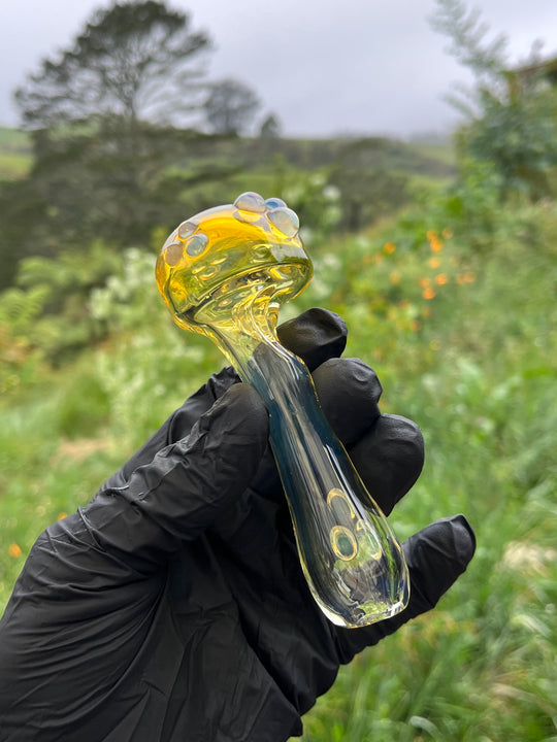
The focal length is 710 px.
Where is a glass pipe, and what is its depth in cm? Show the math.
Location: (308, 456)
Edge pixels: (209, 211), (377, 619)
Apparent span = √((377 - 209)² + (619 - 211)²) = 441 px
Real span ≈ 11.2 cm
Distance from the camera = focal length · real span / apparent span = 710 · 11.2 / 441 = 18.0 cm
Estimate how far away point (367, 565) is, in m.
0.177
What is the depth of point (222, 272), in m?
0.167
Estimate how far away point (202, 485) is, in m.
0.181
